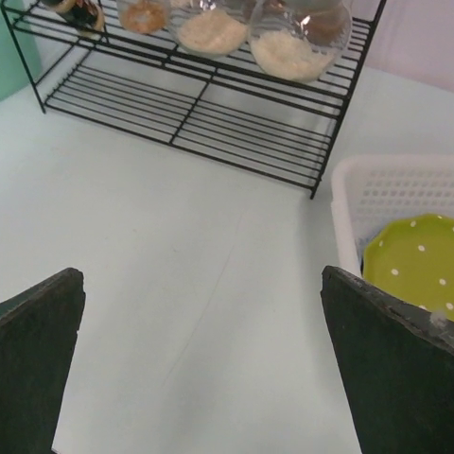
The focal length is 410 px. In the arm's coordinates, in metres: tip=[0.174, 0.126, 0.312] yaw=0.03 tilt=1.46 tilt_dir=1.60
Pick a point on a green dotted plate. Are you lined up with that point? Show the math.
Green dotted plate: at (440, 264)
Spot straight below the gripper: (211, 412)
Offset right in the picture ~ 0.262 m
Offset up in the picture ~ 0.148 m
Picture right, in the arm's axes = (cos(yaw), sin(yaw)) = (cos(0.03), sin(0.03)) = (1.000, 0.030)
Picture up, in the arm's axes = (-sin(yaw), cos(yaw)) = (-0.030, 1.000)
Move = offset right * picture right + offset up * picture up = 0.262 * (1.000, 0.030) + 0.148 * (-0.030, 1.000) = (0.258, 0.156) m
Target = tip + move = (0.174, 0.126) + (0.258, 0.156) = (0.432, 0.282) m
Distance to move = sqrt(0.258**2 + 0.156**2) = 0.301 m
Lined up (within 0.02 m)? 0.301 >= 0.02, so no
